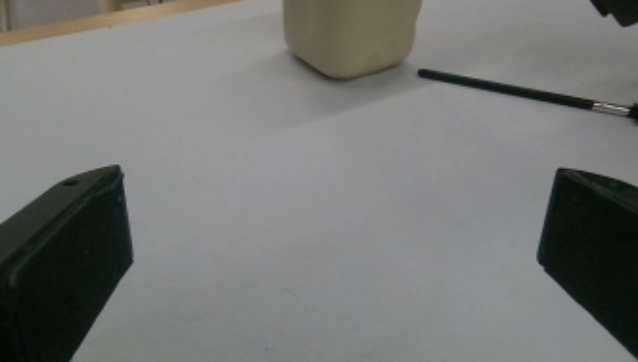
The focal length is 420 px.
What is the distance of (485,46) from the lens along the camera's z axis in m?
0.36

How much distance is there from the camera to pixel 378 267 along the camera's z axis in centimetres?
18.6

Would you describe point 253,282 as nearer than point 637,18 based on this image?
Yes

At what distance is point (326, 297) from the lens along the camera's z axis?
17.3 centimetres

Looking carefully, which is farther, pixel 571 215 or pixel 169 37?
pixel 169 37

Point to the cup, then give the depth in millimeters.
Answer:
[359,4], 262 millimeters

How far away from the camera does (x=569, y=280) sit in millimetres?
90

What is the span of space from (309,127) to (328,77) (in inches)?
2.60

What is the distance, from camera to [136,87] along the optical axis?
0.29 m

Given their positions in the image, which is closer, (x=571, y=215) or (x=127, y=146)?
(x=571, y=215)

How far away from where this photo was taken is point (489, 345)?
162 mm

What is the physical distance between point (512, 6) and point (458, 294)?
369mm

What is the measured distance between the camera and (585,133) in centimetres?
26.8

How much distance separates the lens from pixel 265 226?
200mm

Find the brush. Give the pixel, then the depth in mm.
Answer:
[545,98], 295 mm

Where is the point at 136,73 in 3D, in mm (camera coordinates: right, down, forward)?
(-140, -82, 308)

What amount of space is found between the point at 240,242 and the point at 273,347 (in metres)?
0.05

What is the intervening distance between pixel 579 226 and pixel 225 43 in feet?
1.06

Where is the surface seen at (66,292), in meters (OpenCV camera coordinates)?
(-0.042, 0.019, 0.067)
